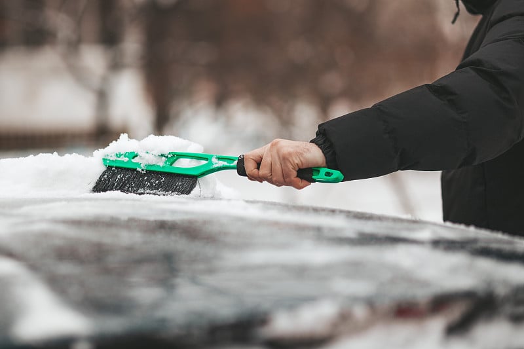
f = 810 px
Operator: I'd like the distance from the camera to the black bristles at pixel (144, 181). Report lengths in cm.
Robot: Roughly 123.8 cm.
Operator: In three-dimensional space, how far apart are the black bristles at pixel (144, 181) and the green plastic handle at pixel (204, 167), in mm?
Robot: approx 94 mm
